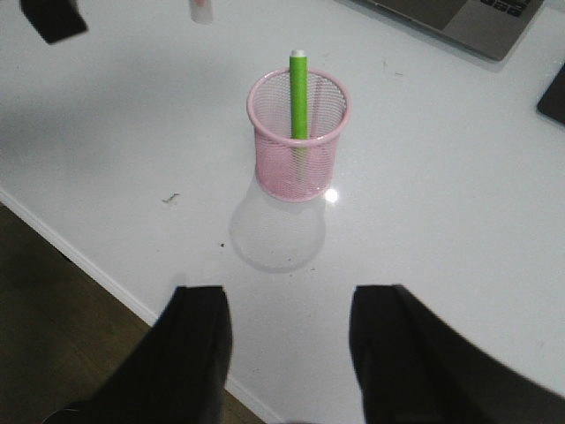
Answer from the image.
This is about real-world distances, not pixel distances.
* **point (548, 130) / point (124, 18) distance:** 0.54 metres
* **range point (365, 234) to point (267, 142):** 0.13 metres
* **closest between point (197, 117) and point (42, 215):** Point (42, 215)
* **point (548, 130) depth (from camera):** 0.49 metres
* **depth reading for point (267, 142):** 0.37 metres
